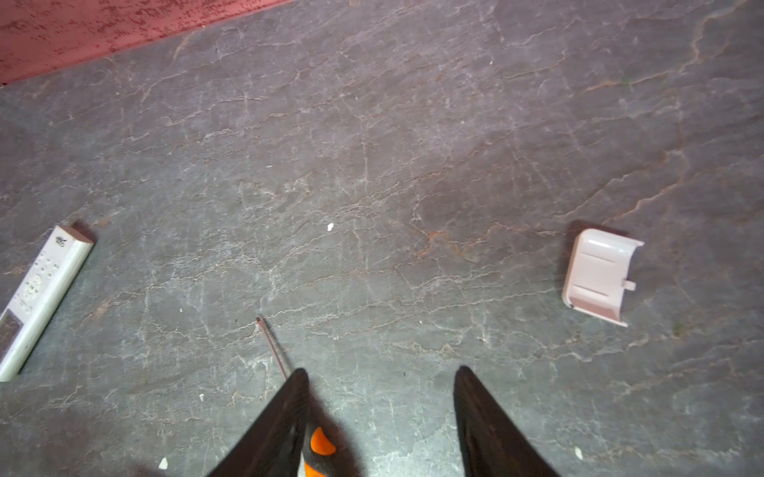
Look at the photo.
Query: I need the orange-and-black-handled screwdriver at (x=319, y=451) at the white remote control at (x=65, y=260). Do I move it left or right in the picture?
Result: left
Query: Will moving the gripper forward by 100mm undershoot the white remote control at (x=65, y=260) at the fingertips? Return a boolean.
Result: True
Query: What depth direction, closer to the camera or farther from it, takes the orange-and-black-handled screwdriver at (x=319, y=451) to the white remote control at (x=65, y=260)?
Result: farther
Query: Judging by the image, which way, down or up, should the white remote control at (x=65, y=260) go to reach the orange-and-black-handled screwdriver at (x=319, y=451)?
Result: down
